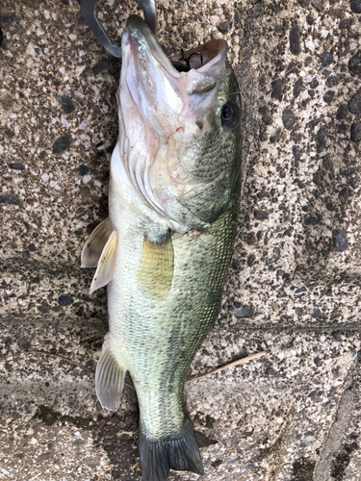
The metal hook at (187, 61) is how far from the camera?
38.2 cm.
